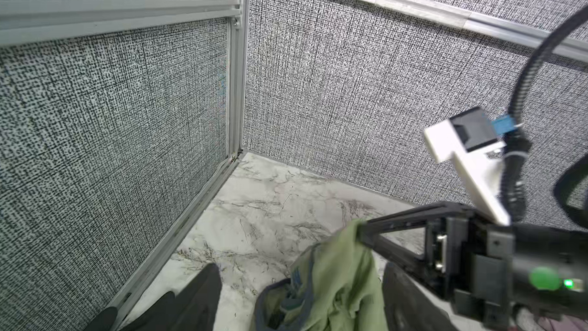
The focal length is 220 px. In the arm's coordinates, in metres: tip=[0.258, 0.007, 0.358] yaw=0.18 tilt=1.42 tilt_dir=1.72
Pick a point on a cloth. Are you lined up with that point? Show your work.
Cloth: pixel (325, 304)
Where the gripper would land if lowered straight down: below the picture
Error right in the picture ≈ 0.056 m
Error up in the picture ≈ 0.045 m
Picture right, in the arm's axes = (cos(yaw), sin(yaw)) = (cos(0.18), sin(0.18)) = (0.984, 0.179)
Picture up, in the arm's axes = (-sin(yaw), cos(yaw)) = (-0.179, 0.984)
Move = error right × picture right + error up × picture up = 0.056 × (0.984, 0.179) + 0.045 × (-0.179, 0.984) = (0.047, 0.054) m
New position = tip + move = (0.258, 0.007) + (0.047, 0.054) = (0.305, 0.061) m
Distance to move = √(0.047² + 0.054²) = 0.072 m
Lined up (within 0.02 m)? 0.072 ≥ 0.02, so no
